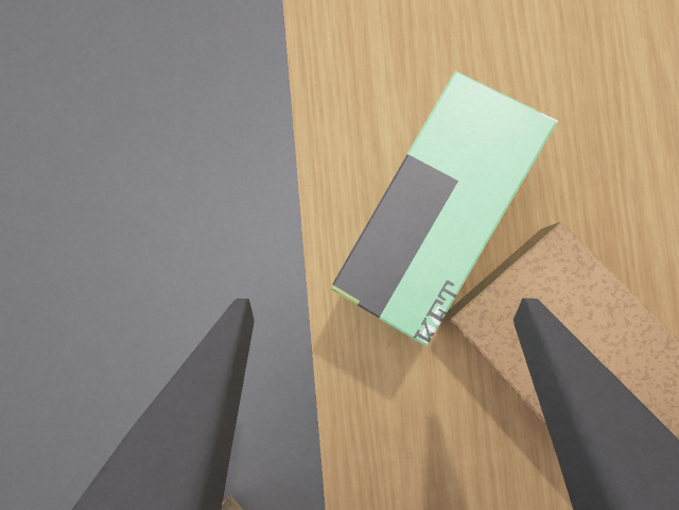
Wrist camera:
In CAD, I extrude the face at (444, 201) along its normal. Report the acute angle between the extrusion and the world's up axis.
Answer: 0 degrees
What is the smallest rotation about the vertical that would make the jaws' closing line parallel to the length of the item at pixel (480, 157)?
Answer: 60 degrees
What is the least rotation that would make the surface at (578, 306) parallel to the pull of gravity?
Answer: 90 degrees
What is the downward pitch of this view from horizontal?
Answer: 82 degrees
